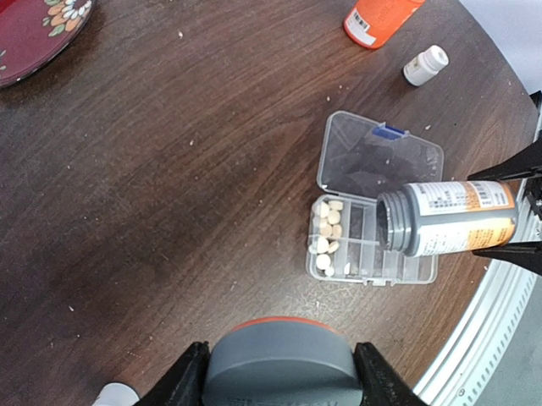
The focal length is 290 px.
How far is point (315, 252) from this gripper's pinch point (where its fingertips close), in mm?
129

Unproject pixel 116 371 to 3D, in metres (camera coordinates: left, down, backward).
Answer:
(0.125, 0.123, -0.171)

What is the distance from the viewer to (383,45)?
28.2 cm

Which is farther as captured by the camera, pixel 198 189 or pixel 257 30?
pixel 257 30

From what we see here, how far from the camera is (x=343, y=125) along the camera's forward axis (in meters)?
0.248

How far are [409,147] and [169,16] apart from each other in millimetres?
272

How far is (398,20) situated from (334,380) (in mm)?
301

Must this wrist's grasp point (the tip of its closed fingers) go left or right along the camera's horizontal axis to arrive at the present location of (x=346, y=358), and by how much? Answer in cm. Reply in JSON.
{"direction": "right", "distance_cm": 1.9}

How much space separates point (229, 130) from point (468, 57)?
1.310ft

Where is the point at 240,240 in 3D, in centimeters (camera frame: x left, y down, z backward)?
(2.8, 2.2, -21.1)

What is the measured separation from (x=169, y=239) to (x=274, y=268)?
0.082 m

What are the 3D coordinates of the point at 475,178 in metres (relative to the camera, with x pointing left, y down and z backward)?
(-0.150, -0.025, -0.182)

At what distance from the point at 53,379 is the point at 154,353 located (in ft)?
0.324

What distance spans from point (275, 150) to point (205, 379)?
18.2 centimetres

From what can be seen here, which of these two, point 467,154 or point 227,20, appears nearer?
point 227,20

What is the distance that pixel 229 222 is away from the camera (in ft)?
0.691

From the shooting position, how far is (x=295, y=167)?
23.0cm

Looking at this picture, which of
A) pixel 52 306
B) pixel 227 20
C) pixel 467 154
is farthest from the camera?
pixel 467 154

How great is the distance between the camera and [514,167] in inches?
5.95

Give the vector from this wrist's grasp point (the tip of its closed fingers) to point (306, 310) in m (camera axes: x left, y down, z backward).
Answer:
(-0.021, 0.026, -0.124)

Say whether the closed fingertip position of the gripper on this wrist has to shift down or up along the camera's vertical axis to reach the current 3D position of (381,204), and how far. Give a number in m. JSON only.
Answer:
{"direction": "up", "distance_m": 0.058}

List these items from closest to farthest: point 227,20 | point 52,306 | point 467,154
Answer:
point 52,306, point 227,20, point 467,154

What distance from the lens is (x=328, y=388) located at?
7.1cm

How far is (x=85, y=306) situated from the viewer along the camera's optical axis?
172mm

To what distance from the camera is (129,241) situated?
0.619 ft

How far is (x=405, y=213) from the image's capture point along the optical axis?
0.169m
